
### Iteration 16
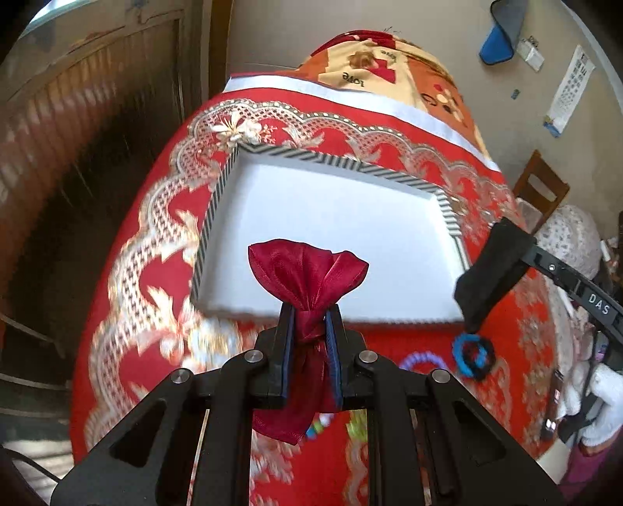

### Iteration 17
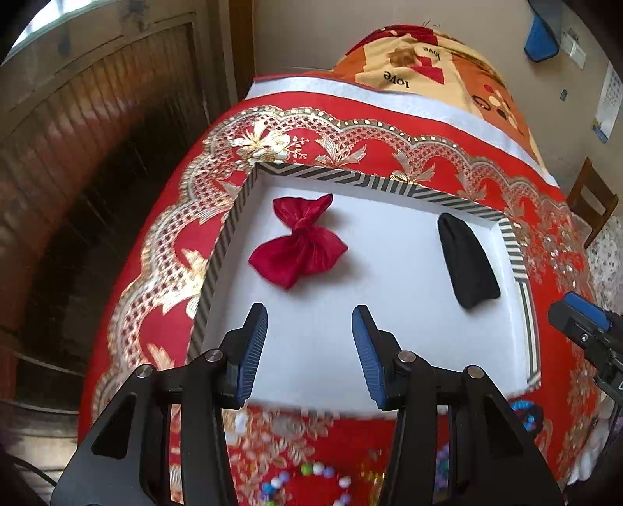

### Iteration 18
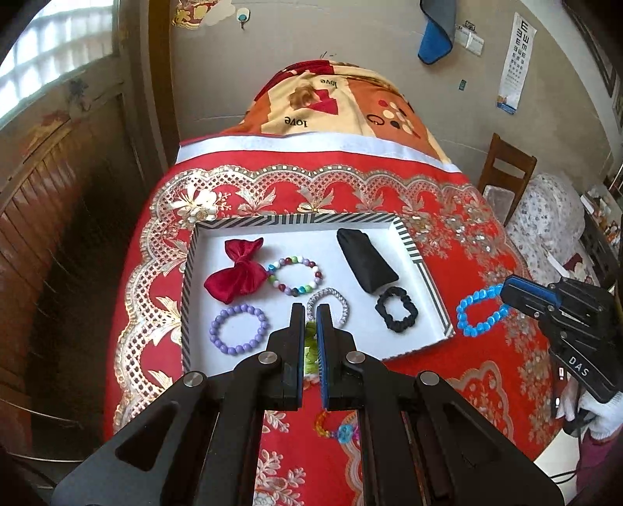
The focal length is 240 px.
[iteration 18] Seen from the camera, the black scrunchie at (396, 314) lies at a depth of 31 centimetres.
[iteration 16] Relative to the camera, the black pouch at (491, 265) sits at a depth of 17 centimetres.
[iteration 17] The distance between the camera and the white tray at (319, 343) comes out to 19 centimetres.
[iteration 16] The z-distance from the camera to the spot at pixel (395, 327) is 23 centimetres.
